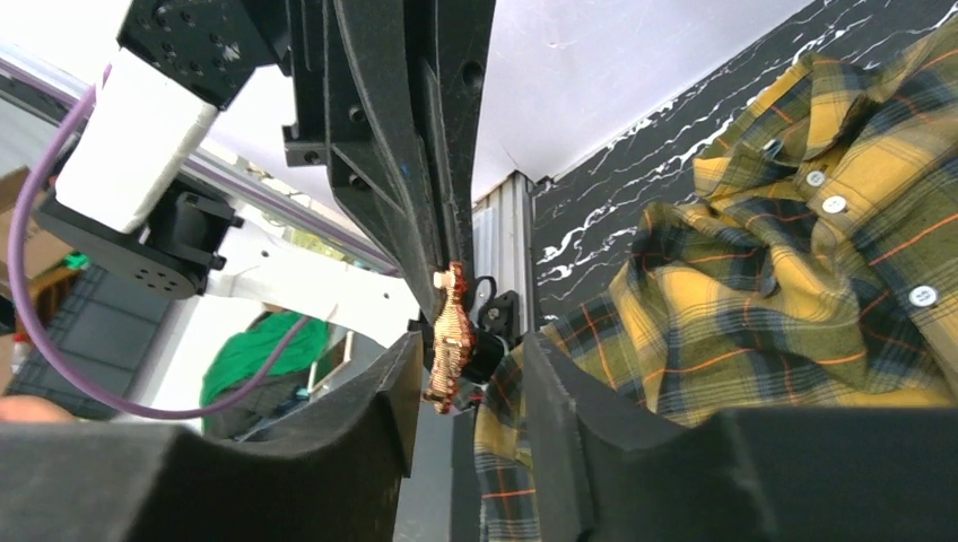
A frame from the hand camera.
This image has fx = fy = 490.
Were the photo reflected across its vertical midline, where would the plaid garment seen at column 759, row 309 end up, right or left? Answer in JSON.
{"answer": "left"}
Taking leftward in the camera view as positive, is the sideways position of the white snap seen at column 923, row 296 minus that of the gripper positive or negative? Answer in JSON.
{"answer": "negative"}
If the white snap seen at column 923, row 296 slid a bit leftward in the camera's view, would the room between it and the gripper become larger or smaller? Answer in JSON.
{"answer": "smaller"}
